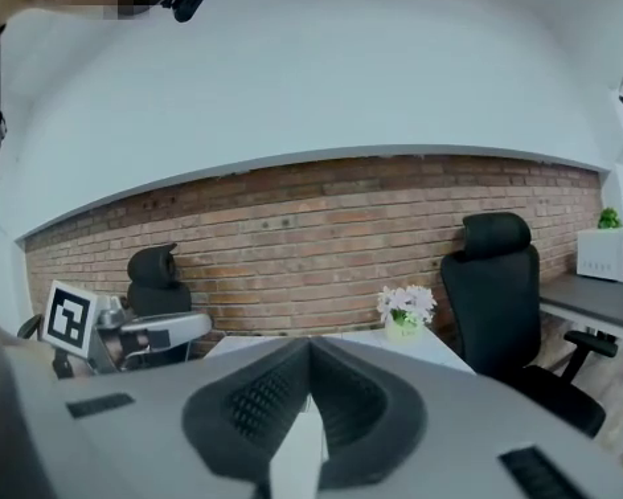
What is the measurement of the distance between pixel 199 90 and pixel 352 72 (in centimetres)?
65.1

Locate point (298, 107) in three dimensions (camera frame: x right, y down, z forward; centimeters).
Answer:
(-4.8, -52.0, 63.0)

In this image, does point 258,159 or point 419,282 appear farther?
point 419,282

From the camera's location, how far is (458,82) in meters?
0.589

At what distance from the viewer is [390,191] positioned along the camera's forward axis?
768mm

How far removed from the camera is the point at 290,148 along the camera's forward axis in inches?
25.16

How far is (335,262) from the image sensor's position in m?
0.789

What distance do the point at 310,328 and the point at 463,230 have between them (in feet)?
2.603

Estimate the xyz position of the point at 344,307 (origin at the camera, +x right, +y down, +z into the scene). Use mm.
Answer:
(135, 238, 794)

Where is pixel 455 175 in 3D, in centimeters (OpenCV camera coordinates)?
(65.3, -32.7, 74.9)

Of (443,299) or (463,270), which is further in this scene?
(443,299)

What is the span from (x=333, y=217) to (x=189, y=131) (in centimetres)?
69.0

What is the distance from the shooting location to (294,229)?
31.18 inches

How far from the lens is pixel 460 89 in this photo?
1.938 feet

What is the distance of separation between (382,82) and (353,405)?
3.073 feet

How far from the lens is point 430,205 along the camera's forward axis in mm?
761

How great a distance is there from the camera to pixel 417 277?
2.541ft

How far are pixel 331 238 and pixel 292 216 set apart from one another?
17.9cm

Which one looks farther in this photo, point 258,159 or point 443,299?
point 443,299

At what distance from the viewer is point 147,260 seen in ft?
2.162

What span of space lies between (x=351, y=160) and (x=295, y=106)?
30.8 cm
